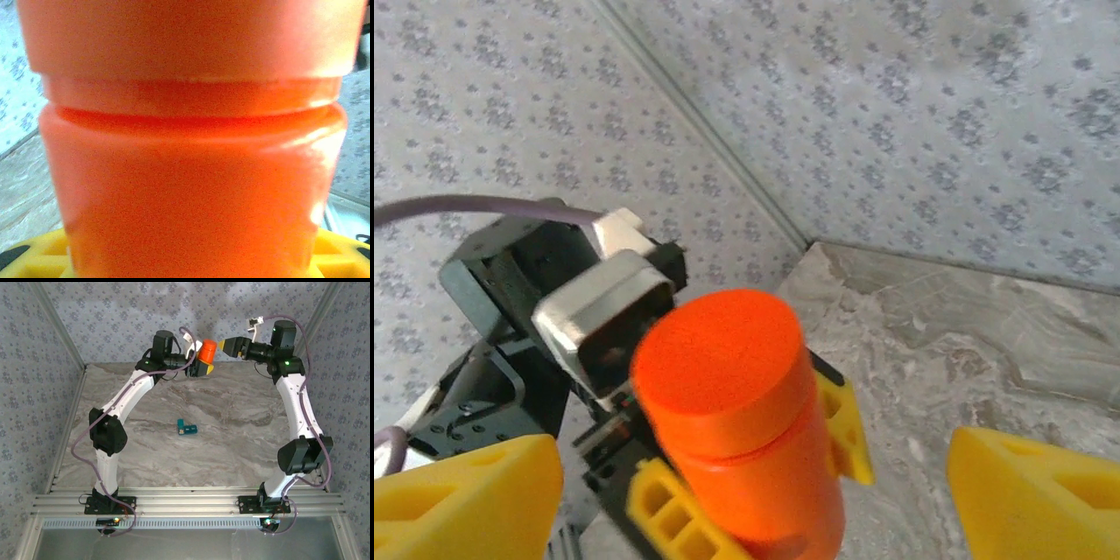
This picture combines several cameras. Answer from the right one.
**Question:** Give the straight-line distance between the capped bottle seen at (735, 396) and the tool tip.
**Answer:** 0.9 inches away.

